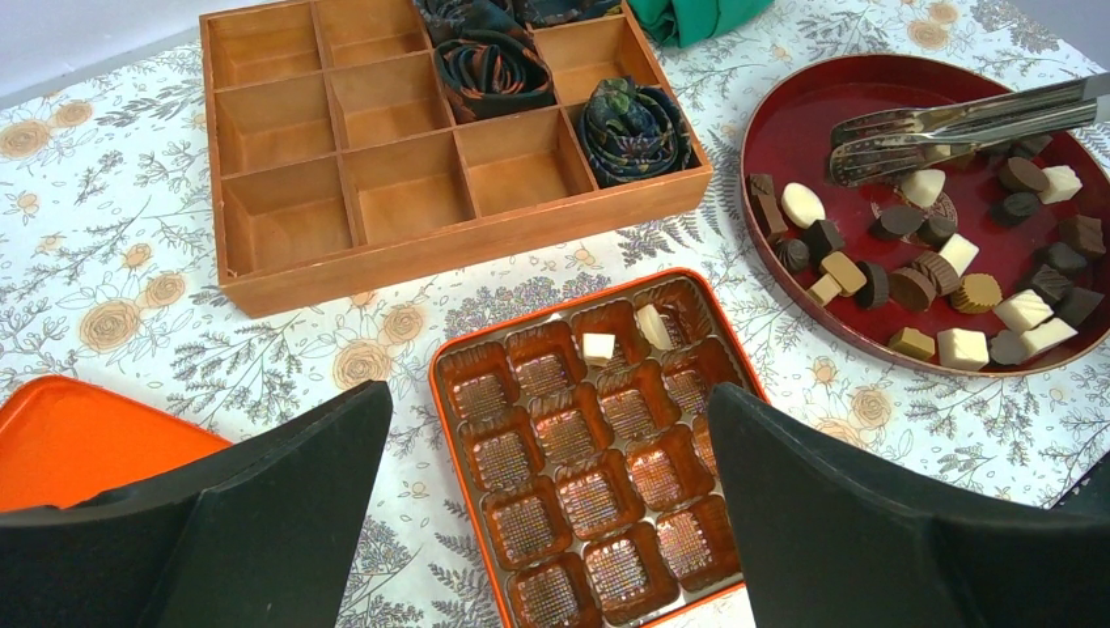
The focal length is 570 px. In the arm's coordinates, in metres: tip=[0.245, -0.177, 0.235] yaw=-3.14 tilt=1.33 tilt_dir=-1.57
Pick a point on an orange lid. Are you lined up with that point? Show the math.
Orange lid: pixel (87, 441)
Spot straight below the gripper: (541, 508)
Gap right in the picture ≈ -0.289 m
Gap up in the picture ≈ 0.036 m
Picture right, in the arm's axes = (cos(yaw), sin(yaw)) = (cos(-3.14), sin(-3.14)) = (-1.000, -0.002)
Picture up, in the arm's axes = (-sin(yaw), cos(yaw)) = (0.002, -1.000)
Move = gap right * picture right + gap up * picture up = -0.289 * (-1.000, -0.002) + 0.036 * (0.002, -1.000) = (0.289, -0.035) m
New position = tip + move = (0.245, -0.177) + (0.289, -0.035) = (0.534, -0.212) m
Distance to move = sqrt(0.289^2 + (-0.035)^2) = 0.291 m
Lined up (within 0.02 m)? 0.291 >= 0.02, so no
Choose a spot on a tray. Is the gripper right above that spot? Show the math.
Tray: pixel (376, 195)
Spot straight below the gripper: (541, 508)
Gap right in the picture ≈ -0.134 m
Gap up in the picture ≈ 0.231 m
Picture right, in the arm's axes = (cos(yaw), sin(yaw)) = (cos(-3.14), sin(-3.14)) = (-1.000, -0.002)
Picture up, in the arm's axes = (-sin(yaw), cos(yaw)) = (0.002, -1.000)
Move = gap right * picture right + gap up * picture up = -0.134 * (-1.000, -0.002) + 0.231 * (0.002, -1.000) = (0.134, -0.231) m
New position = tip + move = (0.245, -0.177) + (0.134, -0.231) = (0.379, -0.408) m
Distance to move = sqrt(0.134^2 + (-0.231)^2) = 0.267 m
Lined up (within 0.02 m)? 0.267 >= 0.02, so no
